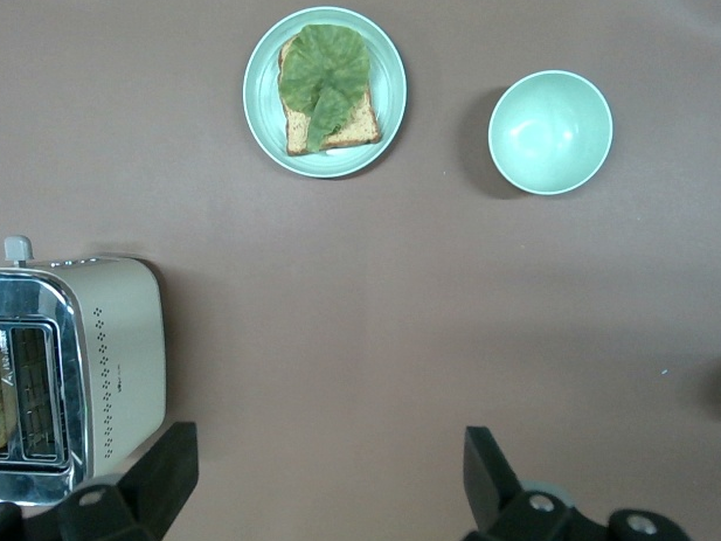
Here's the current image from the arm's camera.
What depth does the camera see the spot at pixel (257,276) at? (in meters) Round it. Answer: 0.60 m
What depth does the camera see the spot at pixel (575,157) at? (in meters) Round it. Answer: 0.53 m
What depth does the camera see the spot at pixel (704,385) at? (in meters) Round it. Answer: 0.57 m
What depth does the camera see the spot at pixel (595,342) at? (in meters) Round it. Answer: 0.58 m
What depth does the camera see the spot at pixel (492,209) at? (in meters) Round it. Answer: 0.57 m
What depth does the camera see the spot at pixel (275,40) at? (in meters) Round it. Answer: 0.55 m
